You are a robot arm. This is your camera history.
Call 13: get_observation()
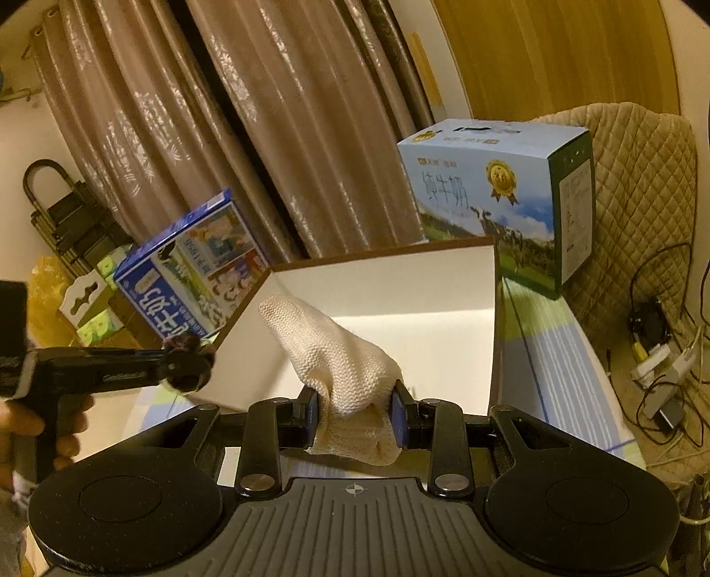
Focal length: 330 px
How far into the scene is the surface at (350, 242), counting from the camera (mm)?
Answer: Approximately 1618 mm.
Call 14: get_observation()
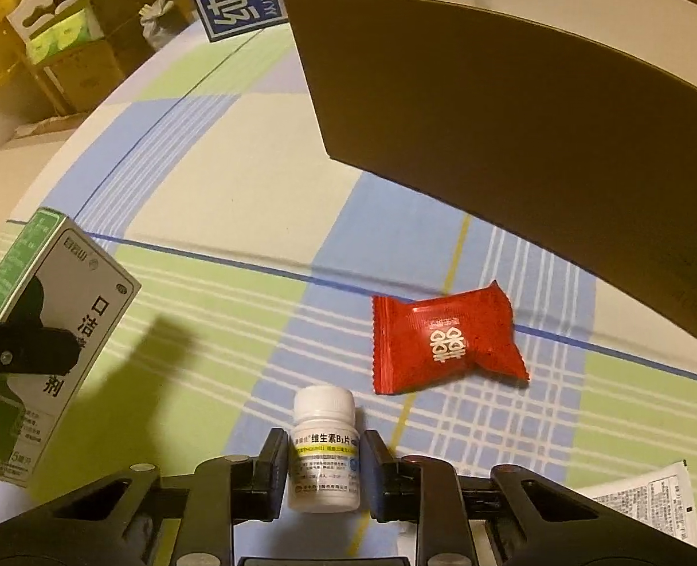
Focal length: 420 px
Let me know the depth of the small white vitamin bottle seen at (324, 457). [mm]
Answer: It's 127 mm away.
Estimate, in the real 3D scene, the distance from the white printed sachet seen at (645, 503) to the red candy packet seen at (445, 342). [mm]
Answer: Around 112 mm.
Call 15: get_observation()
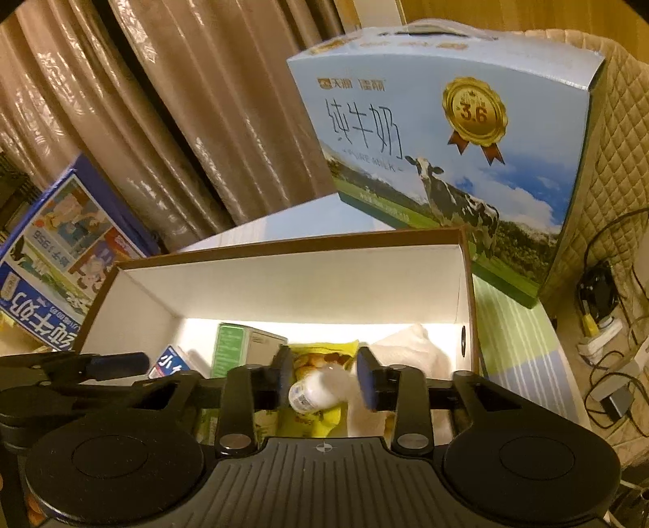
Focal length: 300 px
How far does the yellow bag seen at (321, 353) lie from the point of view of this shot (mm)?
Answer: Close to 262 mm.
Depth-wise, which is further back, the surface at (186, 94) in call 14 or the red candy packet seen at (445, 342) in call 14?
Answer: The surface at (186, 94) in call 14 is deeper.
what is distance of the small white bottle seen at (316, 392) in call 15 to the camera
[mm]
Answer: It's about 198 mm away.
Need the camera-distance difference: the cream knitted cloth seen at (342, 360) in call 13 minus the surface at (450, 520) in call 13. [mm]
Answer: The cream knitted cloth seen at (342, 360) in call 13 is 77 mm farther back.
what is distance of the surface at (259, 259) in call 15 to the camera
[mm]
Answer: 217 mm or so.
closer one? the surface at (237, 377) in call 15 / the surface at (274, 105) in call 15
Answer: The surface at (237, 377) in call 15 is closer to the camera.
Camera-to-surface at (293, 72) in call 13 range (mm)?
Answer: It's about 1063 mm away.
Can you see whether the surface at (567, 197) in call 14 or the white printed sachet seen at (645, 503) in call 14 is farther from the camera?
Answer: The farther one is the surface at (567, 197) in call 14.
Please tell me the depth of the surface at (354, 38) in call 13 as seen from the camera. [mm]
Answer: The depth is 952 mm.
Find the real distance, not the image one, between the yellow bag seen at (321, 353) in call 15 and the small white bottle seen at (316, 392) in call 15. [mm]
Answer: Looks like 66 mm.
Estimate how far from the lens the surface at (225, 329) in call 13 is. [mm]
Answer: It's 425 mm away.
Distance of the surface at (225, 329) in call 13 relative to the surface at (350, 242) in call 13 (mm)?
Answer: My estimate is 1253 mm.
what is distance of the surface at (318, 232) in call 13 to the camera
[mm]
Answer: Estimated at 1569 mm.
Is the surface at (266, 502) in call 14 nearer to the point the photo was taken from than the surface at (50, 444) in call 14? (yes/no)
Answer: Yes
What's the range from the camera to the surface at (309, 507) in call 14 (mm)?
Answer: Depth: 121 mm.
